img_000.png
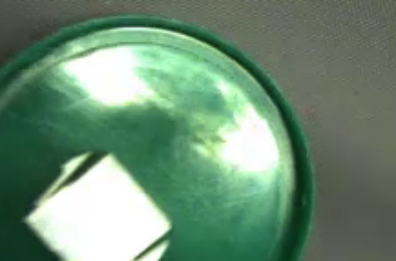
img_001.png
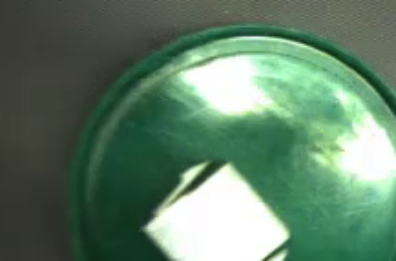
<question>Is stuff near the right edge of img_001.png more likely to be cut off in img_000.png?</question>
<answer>no</answer>
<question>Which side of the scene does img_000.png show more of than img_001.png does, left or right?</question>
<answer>right</answer>
